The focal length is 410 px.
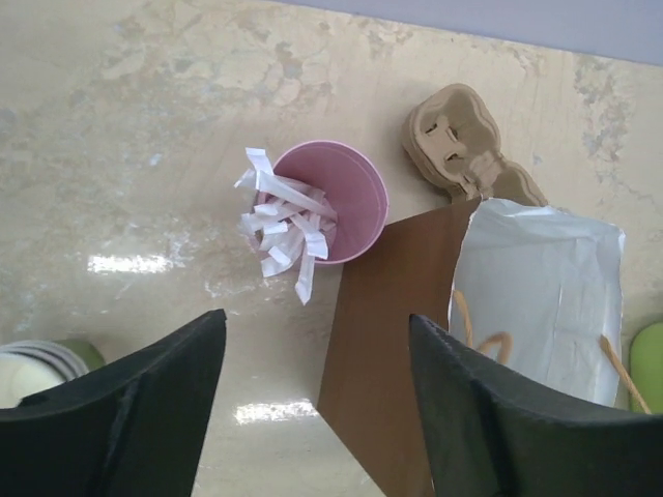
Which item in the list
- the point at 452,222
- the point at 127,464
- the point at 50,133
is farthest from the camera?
the point at 50,133

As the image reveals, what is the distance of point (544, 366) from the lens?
1.025ft

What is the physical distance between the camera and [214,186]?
17.90 inches

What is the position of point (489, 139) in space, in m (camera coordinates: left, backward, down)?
(-0.183, -0.487, -0.136)

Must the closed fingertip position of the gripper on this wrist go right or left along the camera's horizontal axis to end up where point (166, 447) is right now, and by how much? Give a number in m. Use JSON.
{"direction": "left", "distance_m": 0.032}

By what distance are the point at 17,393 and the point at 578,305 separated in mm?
388

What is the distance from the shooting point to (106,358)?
410 mm

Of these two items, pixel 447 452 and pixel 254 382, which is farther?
pixel 254 382

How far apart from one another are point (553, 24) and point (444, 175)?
1.175 feet

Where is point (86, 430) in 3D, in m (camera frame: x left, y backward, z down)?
(0.041, -0.064, 0.029)

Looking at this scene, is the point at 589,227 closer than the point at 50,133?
Yes

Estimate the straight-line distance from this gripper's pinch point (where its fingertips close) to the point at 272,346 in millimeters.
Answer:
330

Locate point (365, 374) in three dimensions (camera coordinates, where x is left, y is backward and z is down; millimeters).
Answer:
(-24, -359, 109)

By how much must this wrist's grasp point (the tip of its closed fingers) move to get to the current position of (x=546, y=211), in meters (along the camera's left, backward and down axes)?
(-0.143, -0.111, -0.050)

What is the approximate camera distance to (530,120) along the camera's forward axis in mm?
595

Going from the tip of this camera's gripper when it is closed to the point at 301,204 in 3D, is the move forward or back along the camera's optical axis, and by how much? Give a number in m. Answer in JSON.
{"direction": "forward", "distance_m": 0.197}

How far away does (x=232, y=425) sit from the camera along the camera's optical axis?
1.447 feet

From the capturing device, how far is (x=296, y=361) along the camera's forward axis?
467mm

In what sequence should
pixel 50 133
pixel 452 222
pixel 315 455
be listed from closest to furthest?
pixel 452 222 → pixel 50 133 → pixel 315 455

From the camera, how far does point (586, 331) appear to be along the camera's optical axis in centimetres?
28.5

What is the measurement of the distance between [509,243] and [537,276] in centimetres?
3.8

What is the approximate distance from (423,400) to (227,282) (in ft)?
1.187

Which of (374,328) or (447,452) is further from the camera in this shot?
(374,328)

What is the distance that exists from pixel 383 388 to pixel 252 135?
0.319 meters

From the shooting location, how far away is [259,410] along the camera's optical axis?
451 millimetres

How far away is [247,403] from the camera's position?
1.468 ft

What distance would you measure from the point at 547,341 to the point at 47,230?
0.476 meters
